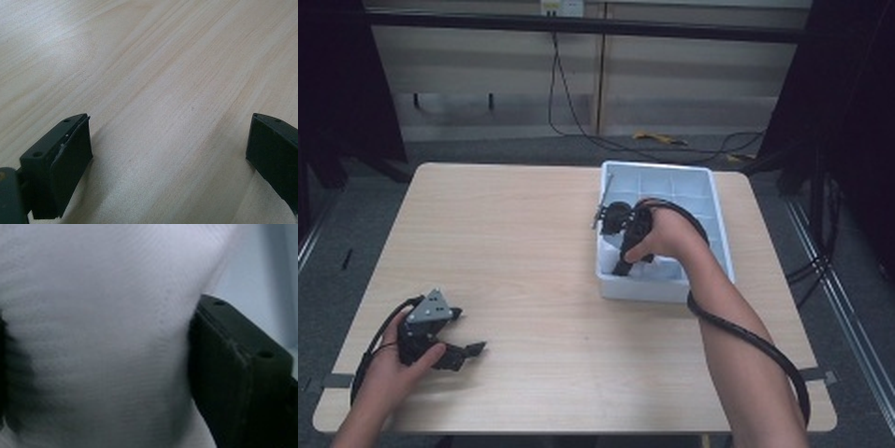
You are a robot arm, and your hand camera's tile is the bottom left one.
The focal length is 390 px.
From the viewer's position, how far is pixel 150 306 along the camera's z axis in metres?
0.084

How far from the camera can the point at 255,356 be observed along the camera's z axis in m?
0.075

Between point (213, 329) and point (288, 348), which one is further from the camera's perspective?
point (288, 348)

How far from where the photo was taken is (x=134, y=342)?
0.084 m

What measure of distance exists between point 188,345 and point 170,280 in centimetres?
1.7

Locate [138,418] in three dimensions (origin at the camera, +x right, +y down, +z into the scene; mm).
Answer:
(-3, 18, 88)

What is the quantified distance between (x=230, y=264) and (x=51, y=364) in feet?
0.367

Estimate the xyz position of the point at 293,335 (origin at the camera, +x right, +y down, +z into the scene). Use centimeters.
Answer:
(5.9, -0.1, 18.4)

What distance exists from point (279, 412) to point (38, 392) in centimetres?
4.7

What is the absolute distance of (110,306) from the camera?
8.1 centimetres

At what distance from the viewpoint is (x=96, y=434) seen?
0.285 ft

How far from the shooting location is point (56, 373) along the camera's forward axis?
0.083m

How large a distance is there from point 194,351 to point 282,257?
0.101 m

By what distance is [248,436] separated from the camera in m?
0.078

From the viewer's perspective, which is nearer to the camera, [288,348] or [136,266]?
[136,266]

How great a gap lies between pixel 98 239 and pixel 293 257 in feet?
0.384

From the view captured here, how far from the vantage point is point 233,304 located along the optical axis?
179 mm

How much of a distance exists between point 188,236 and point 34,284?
0.110ft

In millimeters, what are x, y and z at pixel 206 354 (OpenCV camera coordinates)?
(12, 4, 88)

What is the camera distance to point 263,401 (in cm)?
7.6
